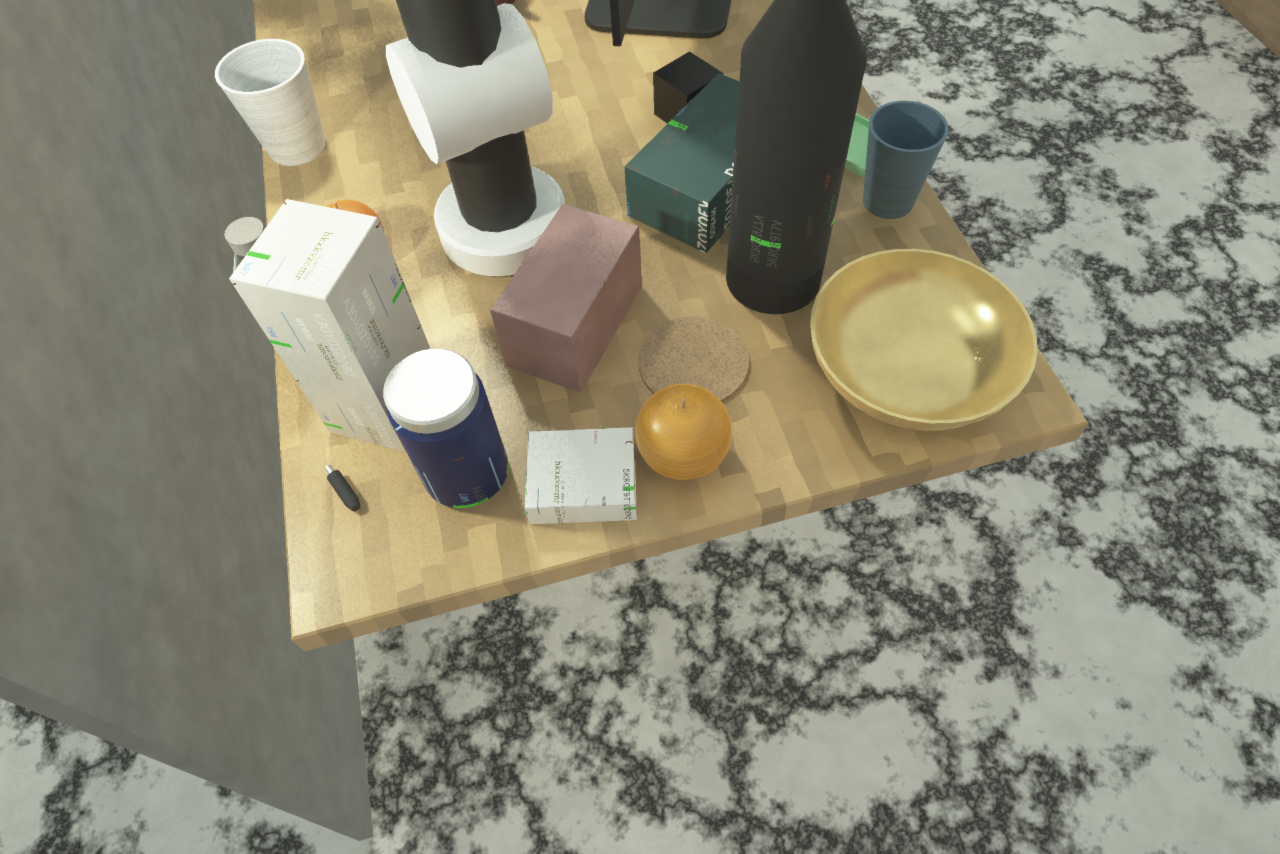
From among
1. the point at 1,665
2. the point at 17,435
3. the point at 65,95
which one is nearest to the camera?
the point at 1,665

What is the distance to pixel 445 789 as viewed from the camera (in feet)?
4.051

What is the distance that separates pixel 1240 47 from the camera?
2.051 metres

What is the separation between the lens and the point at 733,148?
0.808 metres

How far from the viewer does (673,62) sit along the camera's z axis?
0.900m

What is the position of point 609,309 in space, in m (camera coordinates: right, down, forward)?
(-0.026, -0.101, 0.740)

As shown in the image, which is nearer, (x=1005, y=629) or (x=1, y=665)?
(x=1, y=665)

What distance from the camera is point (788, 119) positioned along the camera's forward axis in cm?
60.5

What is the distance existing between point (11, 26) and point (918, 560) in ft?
4.326

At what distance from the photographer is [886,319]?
76.6cm

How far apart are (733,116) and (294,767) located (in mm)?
855

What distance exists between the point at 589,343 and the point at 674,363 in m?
0.080

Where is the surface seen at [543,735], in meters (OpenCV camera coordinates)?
(-0.142, 0.454, 1.269)

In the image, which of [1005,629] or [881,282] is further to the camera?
[1005,629]

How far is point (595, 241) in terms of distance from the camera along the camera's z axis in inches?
28.79

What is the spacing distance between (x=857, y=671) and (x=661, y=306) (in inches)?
30.12

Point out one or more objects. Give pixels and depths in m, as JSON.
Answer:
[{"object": "plug", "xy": [342, 488], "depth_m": 0.690}]

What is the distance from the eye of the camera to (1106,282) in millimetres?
1685
